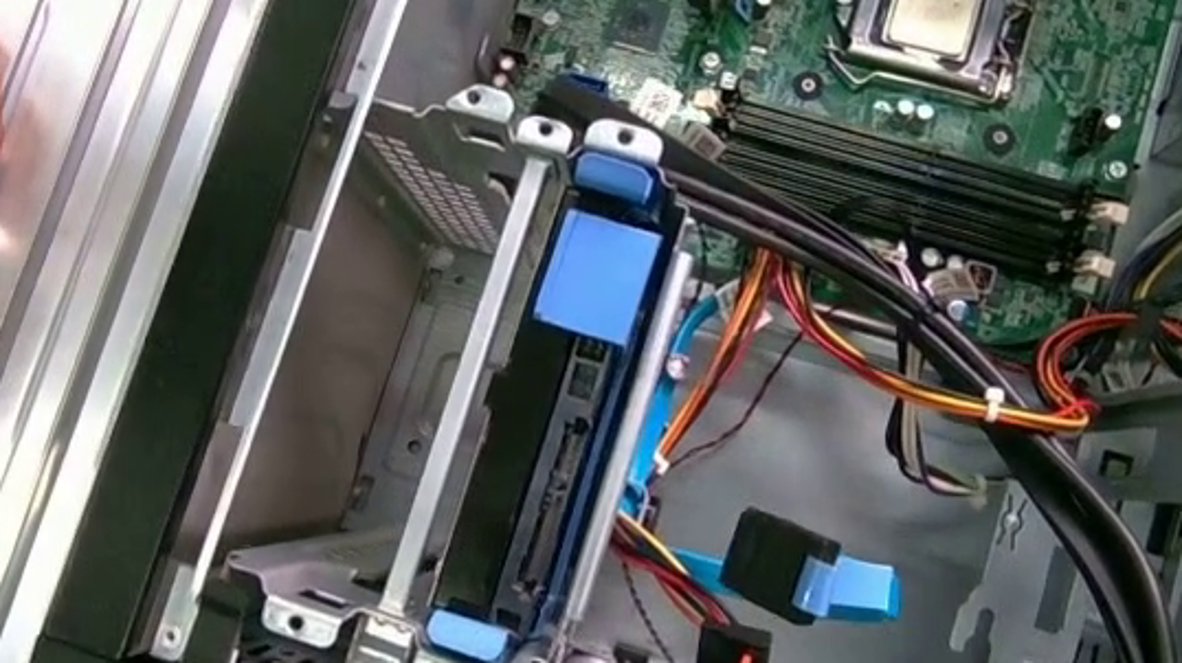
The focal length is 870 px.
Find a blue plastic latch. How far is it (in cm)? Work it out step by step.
Position in the image: (451, 633)
Edge pixels: (427, 623), (506, 650)
Span in the image = √((506 - 427)² + (650 - 623)²) = 83 px
True span ≈ 1.8 cm
Distance = focal length · true span / span in the image = 870 · 1.8 / 83 = 18.9 cm
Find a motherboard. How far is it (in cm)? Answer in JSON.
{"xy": [915, 9], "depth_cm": 33.9}
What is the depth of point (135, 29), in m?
0.392
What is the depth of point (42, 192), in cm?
38.8
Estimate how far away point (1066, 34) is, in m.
0.338
